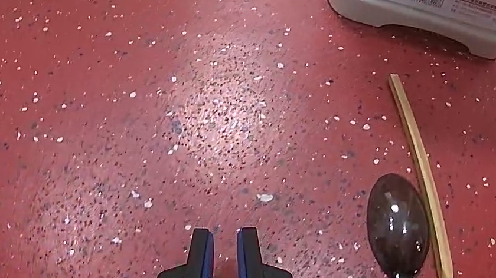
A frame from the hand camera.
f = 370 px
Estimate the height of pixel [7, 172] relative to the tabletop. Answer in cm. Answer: 0.0 centimetres.
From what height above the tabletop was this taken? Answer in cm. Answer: 14.3 centimetres.
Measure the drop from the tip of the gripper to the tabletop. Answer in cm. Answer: 1.5 centimetres.
